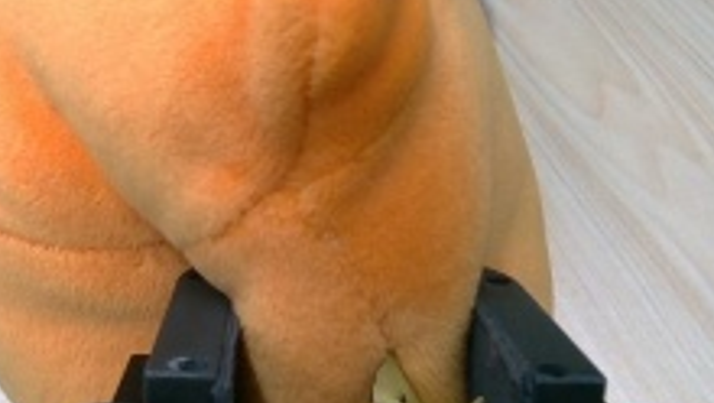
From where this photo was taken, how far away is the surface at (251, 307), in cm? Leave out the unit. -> 8
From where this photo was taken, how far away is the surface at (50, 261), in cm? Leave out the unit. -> 9
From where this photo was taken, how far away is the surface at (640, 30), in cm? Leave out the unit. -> 31
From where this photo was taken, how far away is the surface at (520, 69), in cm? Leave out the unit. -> 29
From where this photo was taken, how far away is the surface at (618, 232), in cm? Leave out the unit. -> 23
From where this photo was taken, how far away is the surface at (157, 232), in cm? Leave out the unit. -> 9
